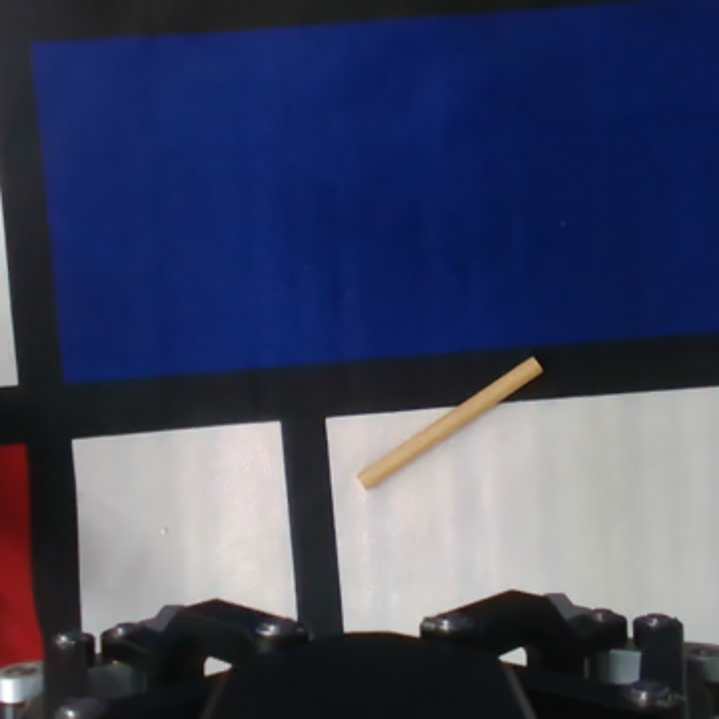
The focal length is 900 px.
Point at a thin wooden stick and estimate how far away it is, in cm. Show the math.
Location: (524, 372)
Endpoints: (362, 482), (538, 364)
Size in pixels = √((538 − 362)² + (482 − 364)²) = 212 px
True size ≈ 9.9 cm
Distance from the camera = focal length × true size ÷ size in pixels = 900 × 9.9 ÷ 212 = 42.0 cm
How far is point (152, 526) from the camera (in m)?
0.424
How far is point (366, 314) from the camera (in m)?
0.427
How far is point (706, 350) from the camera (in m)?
0.430
